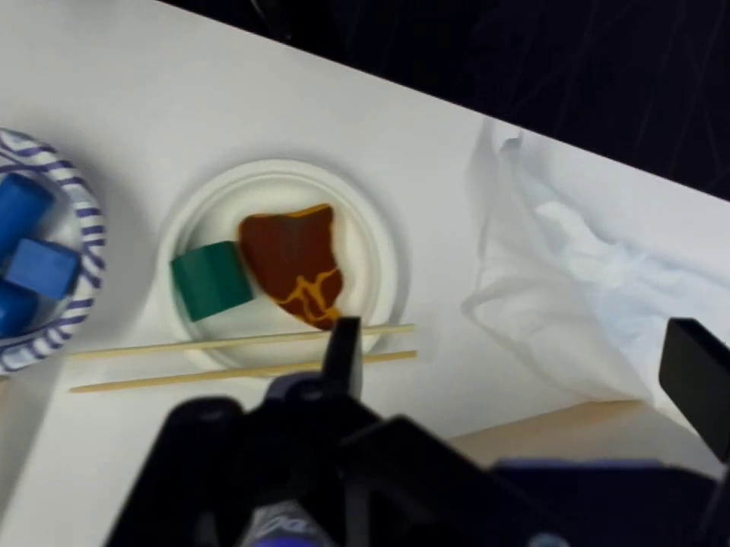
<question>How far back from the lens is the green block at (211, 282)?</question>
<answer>35 cm</answer>
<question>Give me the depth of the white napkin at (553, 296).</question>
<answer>36 cm</answer>
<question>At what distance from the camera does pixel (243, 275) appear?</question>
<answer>36 cm</answer>
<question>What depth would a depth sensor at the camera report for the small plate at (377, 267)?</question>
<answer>36 cm</answer>
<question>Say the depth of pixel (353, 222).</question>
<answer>36 cm</answer>
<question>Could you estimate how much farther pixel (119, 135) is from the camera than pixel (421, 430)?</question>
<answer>29 cm</answer>
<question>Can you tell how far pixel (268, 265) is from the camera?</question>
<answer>36 cm</answer>
